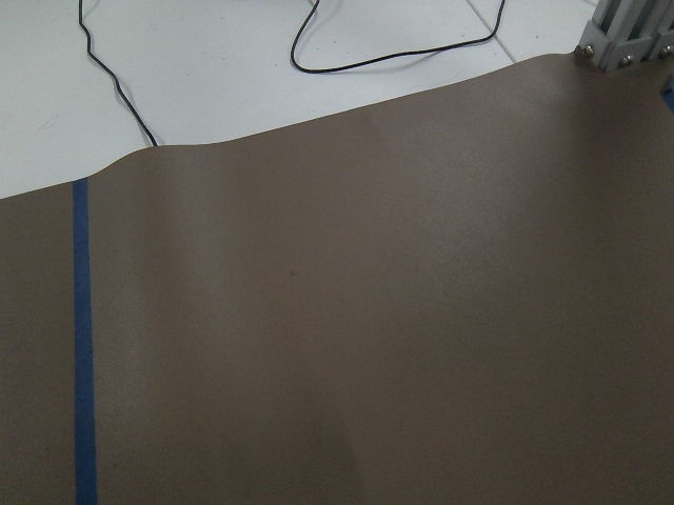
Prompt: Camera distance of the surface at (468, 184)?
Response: Approximately 30.4 centimeters.

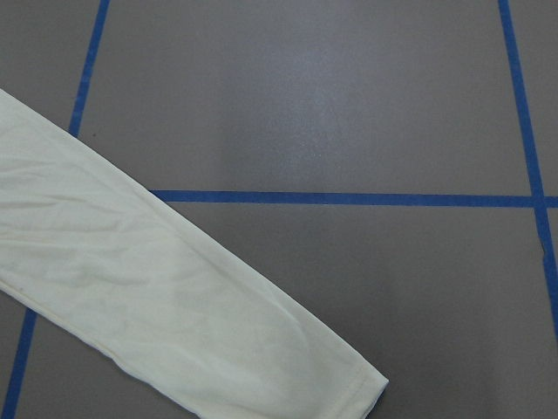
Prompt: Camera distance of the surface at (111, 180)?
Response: Approximately 34.8 centimeters.

